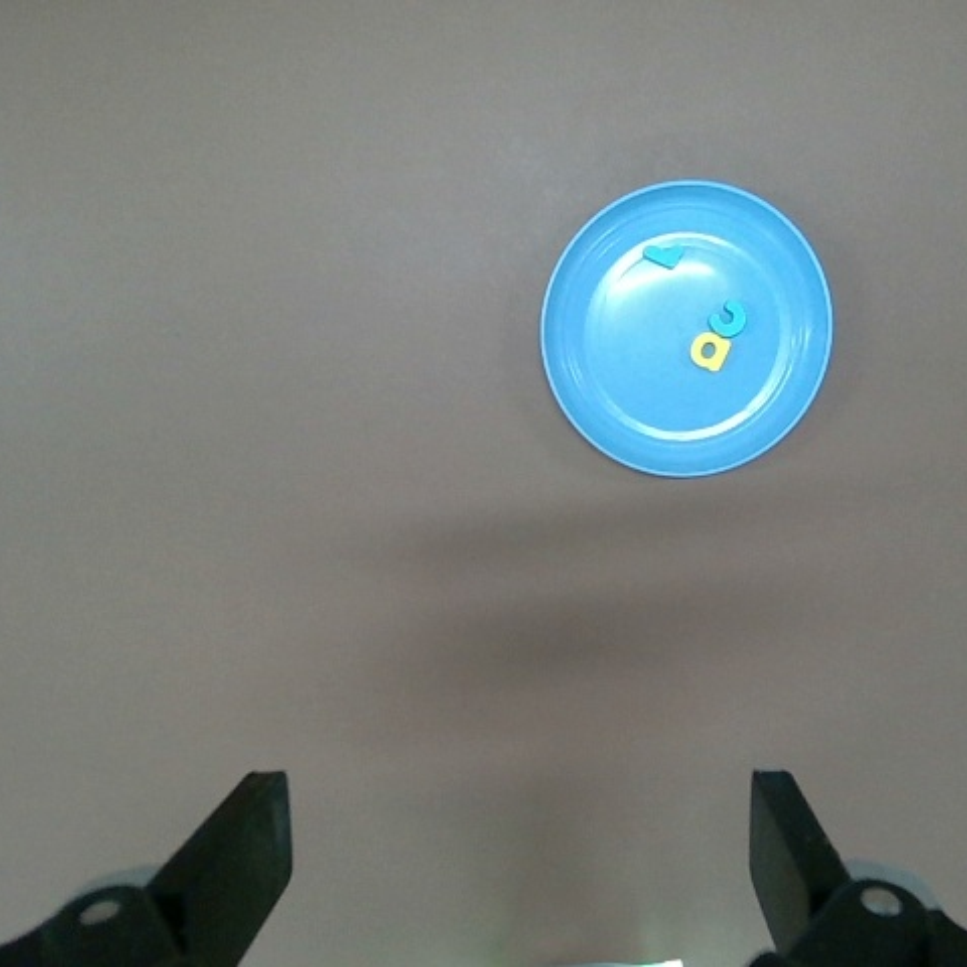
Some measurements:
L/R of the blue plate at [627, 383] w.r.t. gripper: right
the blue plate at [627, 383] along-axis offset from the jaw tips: 39.7 centimetres
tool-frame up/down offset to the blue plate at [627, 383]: 10.4 centimetres up
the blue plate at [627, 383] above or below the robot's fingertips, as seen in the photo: above
